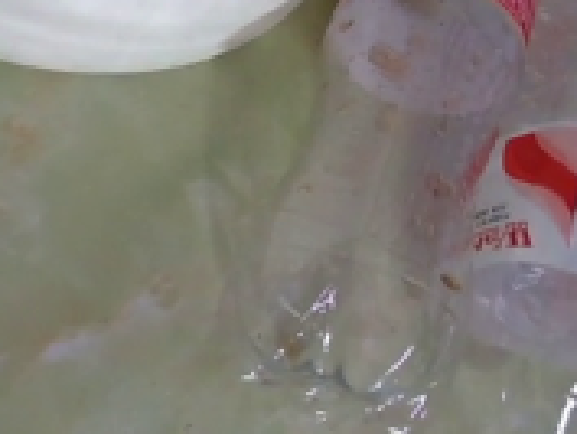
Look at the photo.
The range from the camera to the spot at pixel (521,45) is 224 millimetres.
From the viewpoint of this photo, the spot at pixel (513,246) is 209 millimetres away.
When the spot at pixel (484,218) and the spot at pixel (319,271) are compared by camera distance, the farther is the spot at pixel (484,218).
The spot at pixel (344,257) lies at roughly 185 millimetres from the camera.
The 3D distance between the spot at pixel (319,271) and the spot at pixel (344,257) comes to 7 millimetres.
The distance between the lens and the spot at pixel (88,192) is 210 millimetres.
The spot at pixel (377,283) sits 183 millimetres from the camera.
